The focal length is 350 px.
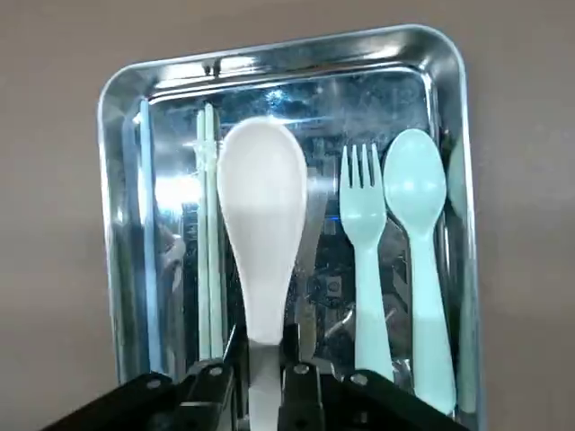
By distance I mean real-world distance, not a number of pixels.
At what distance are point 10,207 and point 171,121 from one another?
135 mm

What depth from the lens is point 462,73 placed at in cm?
16.9

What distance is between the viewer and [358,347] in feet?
0.64

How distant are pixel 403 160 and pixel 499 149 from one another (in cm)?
5.4

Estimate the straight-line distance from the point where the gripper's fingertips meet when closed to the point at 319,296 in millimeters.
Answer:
56

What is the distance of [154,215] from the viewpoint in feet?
0.73

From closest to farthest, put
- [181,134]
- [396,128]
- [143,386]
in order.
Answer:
[143,386]
[396,128]
[181,134]

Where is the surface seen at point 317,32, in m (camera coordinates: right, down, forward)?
(0.017, -0.109, 0.204)

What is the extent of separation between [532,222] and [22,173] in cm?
32.4

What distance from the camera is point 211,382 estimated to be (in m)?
0.10

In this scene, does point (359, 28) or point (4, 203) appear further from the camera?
point (4, 203)

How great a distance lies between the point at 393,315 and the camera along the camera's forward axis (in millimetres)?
197

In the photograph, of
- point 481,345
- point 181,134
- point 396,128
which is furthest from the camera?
point 181,134

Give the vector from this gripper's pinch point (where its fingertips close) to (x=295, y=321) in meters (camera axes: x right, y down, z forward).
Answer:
(0.012, 0.008, 0.051)

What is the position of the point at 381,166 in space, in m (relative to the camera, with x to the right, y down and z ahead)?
(0.052, -0.028, 0.195)

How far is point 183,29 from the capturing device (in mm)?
219

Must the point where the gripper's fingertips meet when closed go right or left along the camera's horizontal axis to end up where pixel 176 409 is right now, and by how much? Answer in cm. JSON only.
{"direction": "left", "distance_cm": 1.9}

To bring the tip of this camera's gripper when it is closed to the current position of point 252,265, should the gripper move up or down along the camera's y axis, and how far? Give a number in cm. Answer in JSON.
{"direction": "up", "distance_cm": 3.5}

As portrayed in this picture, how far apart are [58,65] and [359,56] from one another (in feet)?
0.66

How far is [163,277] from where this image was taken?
22.1 centimetres

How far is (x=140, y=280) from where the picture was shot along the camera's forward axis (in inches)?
8.70

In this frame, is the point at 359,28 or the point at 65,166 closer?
the point at 359,28

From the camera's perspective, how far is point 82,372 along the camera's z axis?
0.772 feet

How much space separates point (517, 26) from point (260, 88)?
144 millimetres

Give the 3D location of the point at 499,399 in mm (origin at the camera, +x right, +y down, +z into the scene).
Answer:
(116, 101, 191)

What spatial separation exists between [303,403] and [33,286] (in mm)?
239

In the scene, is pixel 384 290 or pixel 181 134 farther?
pixel 181 134
